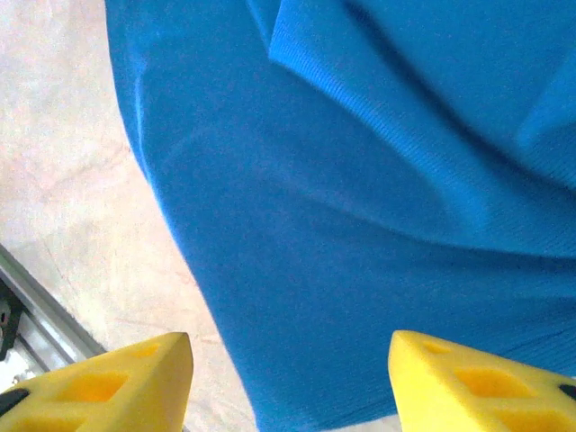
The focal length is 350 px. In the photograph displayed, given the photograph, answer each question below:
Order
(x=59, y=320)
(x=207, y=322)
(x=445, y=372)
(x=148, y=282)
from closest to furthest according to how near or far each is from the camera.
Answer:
(x=445, y=372)
(x=207, y=322)
(x=148, y=282)
(x=59, y=320)

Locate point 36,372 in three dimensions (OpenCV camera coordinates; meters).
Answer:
(-0.228, 0.143, 0.322)

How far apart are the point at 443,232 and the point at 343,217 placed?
4.5 cm

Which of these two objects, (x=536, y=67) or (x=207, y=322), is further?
(x=207, y=322)

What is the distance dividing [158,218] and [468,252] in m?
0.186

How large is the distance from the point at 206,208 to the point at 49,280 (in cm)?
20.8

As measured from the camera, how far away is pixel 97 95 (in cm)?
27.0

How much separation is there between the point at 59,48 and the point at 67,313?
22.4 cm

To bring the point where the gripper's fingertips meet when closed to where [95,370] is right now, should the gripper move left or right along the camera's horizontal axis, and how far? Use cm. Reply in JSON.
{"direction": "left", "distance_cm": 4.0}

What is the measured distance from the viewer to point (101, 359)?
75 millimetres

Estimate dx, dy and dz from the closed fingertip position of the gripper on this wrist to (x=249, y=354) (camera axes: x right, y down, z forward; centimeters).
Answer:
(-1.9, 3.6, 9.0)

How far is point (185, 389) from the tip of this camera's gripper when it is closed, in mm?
28

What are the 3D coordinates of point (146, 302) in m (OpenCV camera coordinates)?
(-0.096, 0.060, 0.247)

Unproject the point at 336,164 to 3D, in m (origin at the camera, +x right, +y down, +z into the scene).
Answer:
(0.025, -0.026, 0.171)

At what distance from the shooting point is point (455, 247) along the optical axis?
0.144 metres

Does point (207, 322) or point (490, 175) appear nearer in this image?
point (490, 175)

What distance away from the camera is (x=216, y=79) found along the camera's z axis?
0.203m

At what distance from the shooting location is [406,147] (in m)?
0.149

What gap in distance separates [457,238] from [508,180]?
0.094 ft

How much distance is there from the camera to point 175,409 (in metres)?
0.082

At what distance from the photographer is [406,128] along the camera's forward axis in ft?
0.490

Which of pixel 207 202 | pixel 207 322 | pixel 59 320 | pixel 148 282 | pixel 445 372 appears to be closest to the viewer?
pixel 445 372

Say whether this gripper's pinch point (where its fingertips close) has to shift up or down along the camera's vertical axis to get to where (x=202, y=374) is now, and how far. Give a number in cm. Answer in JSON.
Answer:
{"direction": "down", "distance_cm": 6.5}

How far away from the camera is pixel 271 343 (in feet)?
0.598

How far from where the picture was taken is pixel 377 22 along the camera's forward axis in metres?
0.152

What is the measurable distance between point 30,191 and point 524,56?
0.378 m

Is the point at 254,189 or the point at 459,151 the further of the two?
the point at 254,189
